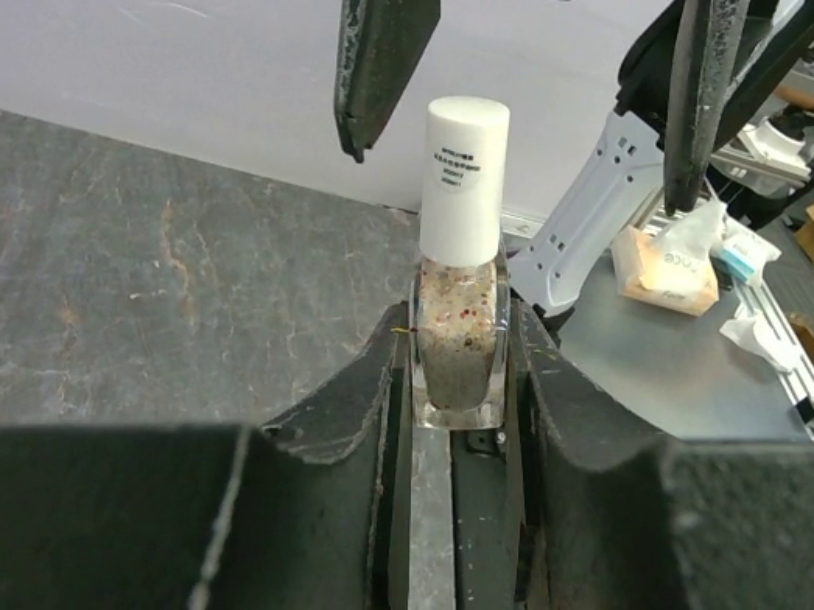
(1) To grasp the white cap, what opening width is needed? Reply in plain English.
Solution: I'd estimate 0.6 in.
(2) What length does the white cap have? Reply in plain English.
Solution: I make the white cap about 1.3 in.
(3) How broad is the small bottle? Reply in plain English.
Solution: 0.7 in, roughly.
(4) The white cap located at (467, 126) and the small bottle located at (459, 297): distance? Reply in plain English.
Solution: Best guess: 1.3 in.
